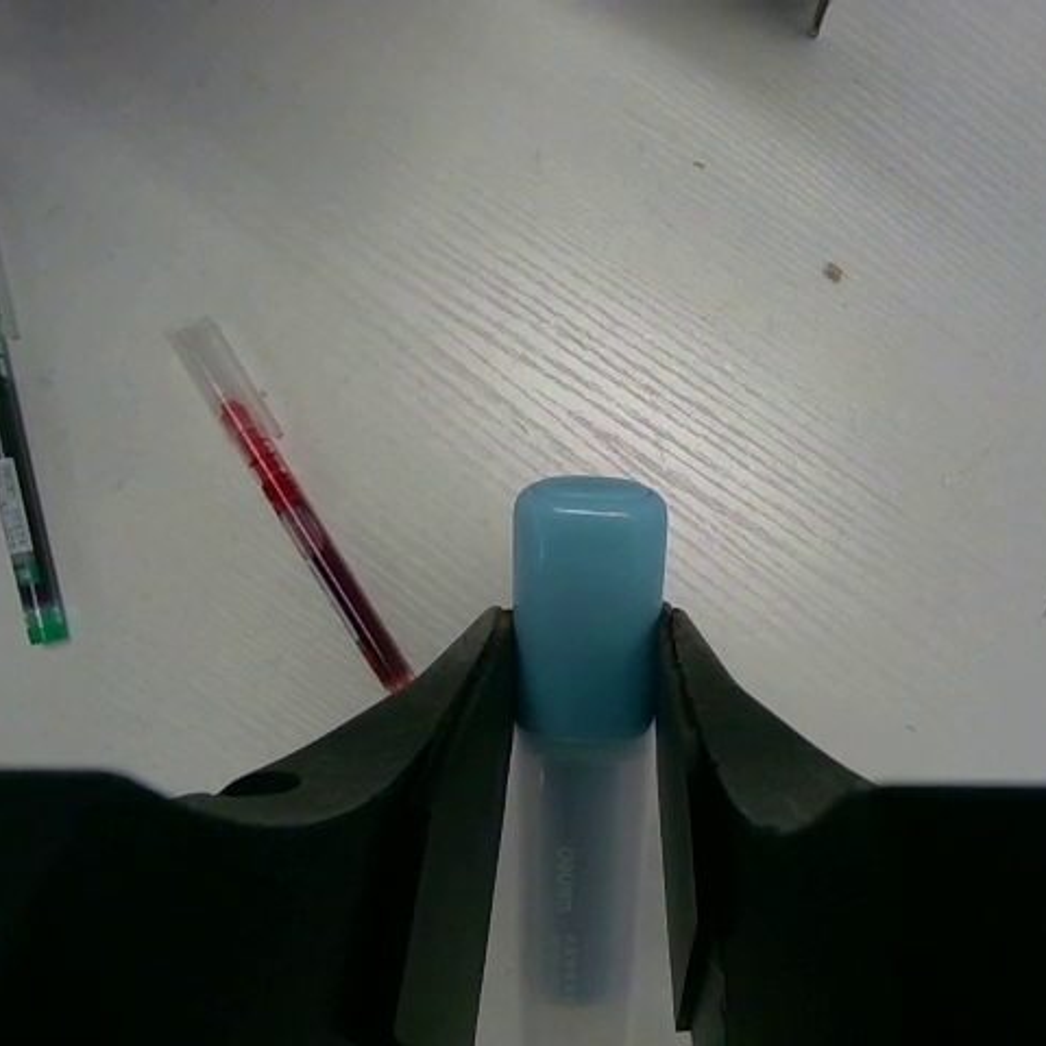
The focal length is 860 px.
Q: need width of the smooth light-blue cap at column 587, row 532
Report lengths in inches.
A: Just about 0.9 in.
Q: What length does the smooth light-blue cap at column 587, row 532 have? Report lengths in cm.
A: Approximately 4.2 cm.
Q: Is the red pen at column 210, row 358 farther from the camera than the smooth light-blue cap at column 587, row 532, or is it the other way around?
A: It's the red pen.
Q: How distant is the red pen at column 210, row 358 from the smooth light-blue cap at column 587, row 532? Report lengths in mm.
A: Around 198 mm, point to point.
